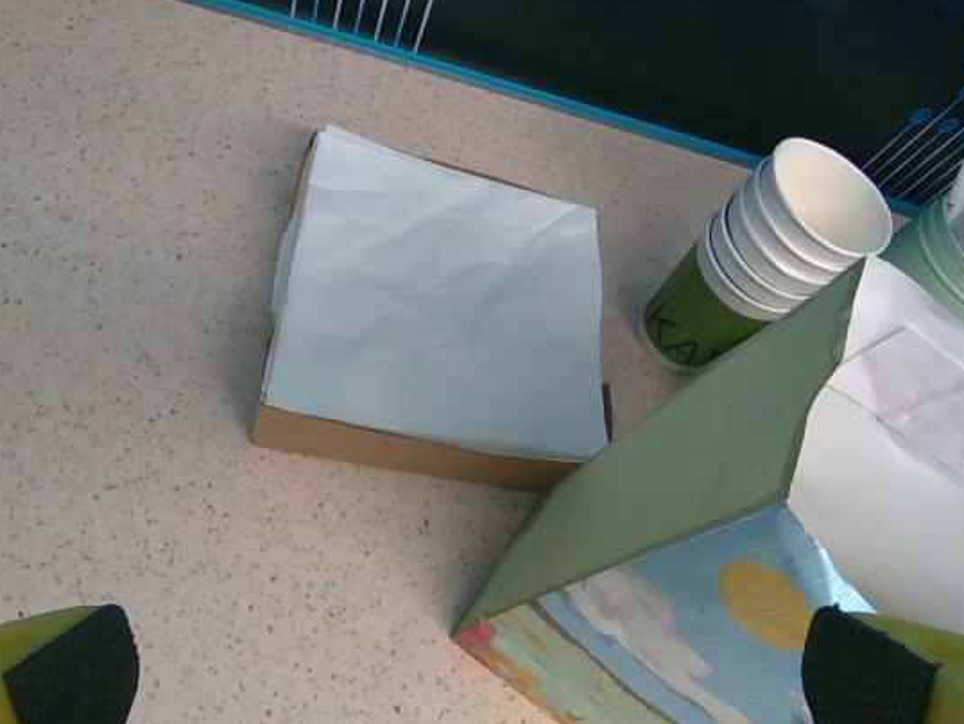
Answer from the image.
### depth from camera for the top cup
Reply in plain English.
Approximately 44.5 centimetres.

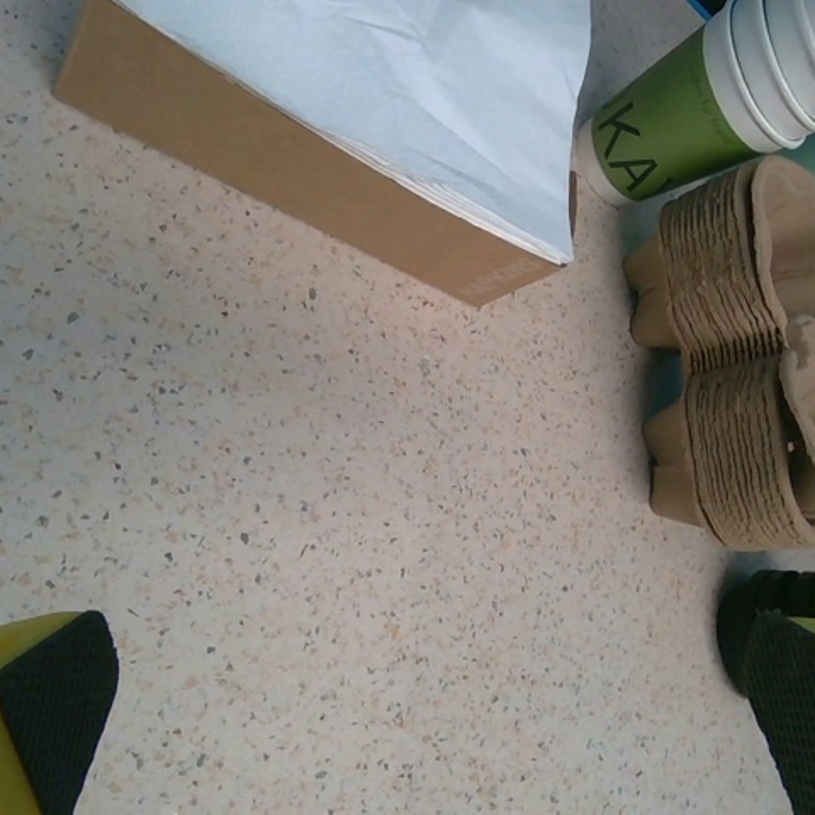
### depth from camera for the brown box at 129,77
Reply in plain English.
Approximately 21.4 centimetres.

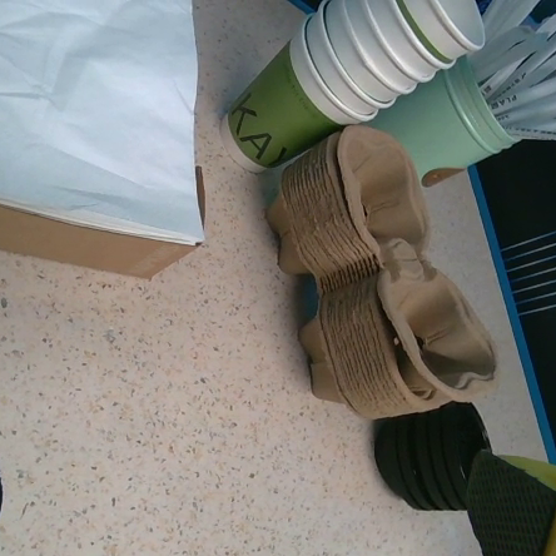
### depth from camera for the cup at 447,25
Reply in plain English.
Approximately 28.1 centimetres.

